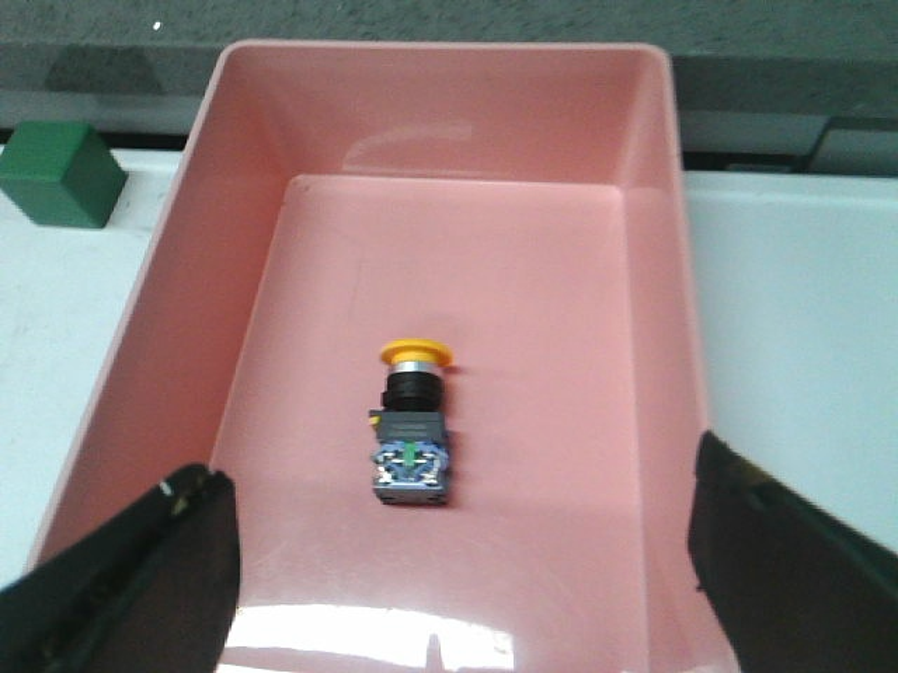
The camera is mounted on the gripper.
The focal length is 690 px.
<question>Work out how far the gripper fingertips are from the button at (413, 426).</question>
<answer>21.4cm</answer>
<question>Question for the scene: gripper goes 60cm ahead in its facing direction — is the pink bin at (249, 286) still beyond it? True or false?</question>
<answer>false</answer>
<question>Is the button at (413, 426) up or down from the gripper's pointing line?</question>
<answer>down</answer>
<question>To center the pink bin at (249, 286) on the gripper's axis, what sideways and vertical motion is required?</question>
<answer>11.9cm to the left, then 5.2cm down</answer>
